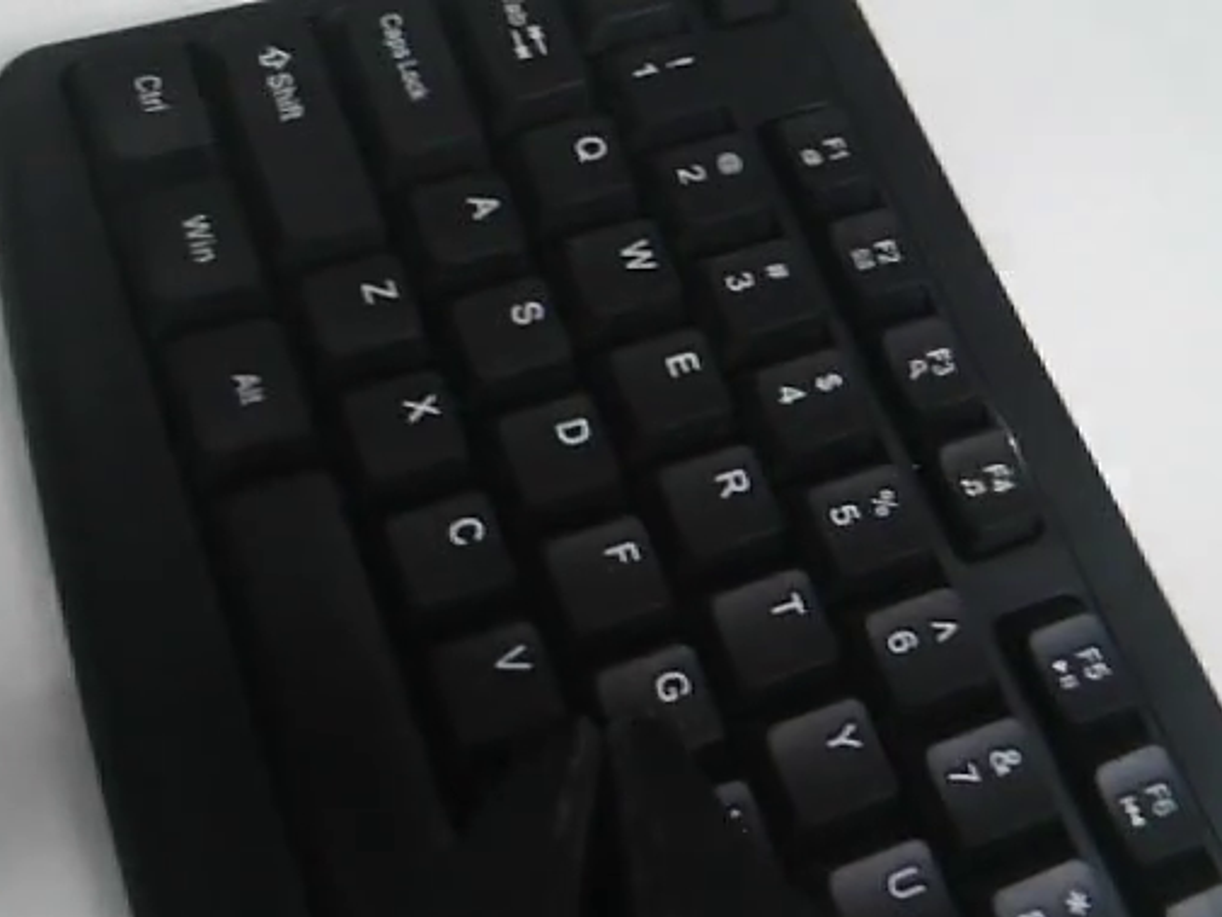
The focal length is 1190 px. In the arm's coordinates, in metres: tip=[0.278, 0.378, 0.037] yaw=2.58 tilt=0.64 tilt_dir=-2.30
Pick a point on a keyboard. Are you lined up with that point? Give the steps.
Keyboard: at (504, 364)
Going straight down, the gripper lands at: (564, 867)
Offset right in the picture ≈ -0.009 m
Offset up in the picture ≈ 0.069 m
Picture right, in the arm's axes = (cos(yaw), sin(yaw)) = (cos(2.58), sin(2.58)) = (-0.846, 0.533)
Picture up, in the arm's axes = (-sin(yaw), cos(yaw)) = (-0.533, -0.846)
Move = offset right × picture right + offset up × picture up = -0.009 × (-0.846, 0.533) + 0.069 × (-0.533, -0.846) = (-0.029, -0.063) m
Target = tip + move = (0.278, 0.378) + (-0.029, -0.063) = (0.249, 0.315) m
Length of the move = √((-0.029)² + (-0.063)²) = 0.069 m
Lined up (within 0.02 m)? 0.069 ≥ 0.02, so no
